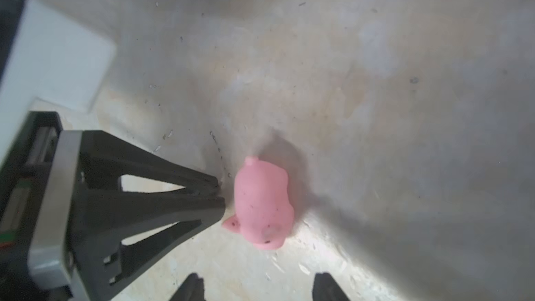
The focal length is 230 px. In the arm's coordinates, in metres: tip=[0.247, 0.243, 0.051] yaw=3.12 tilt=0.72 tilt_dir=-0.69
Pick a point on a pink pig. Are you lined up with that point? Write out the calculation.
Pink pig: pixel (263, 218)
Where the gripper would land, going straight down: (311, 238)
Error right in the picture ≈ -0.016 m
Error up in the picture ≈ 0.014 m
Picture right, in the arm's axes = (cos(yaw), sin(yaw)) = (cos(3.12), sin(3.12)) = (-1.000, 0.022)
Picture up, in the arm's axes = (-sin(yaw), cos(yaw)) = (-0.022, -1.000)
Move = error right × picture right + error up × picture up = -0.016 × (-1.000, 0.022) + 0.014 × (-0.022, -1.000) = (0.016, -0.014) m
Target = tip + move = (0.247, 0.243) + (0.016, -0.014) = (0.263, 0.229) m
Distance to move = √(0.016² + (-0.014)²) = 0.021 m
Lined up (within 0.02 m)? 0.021 ≥ 0.02, so no
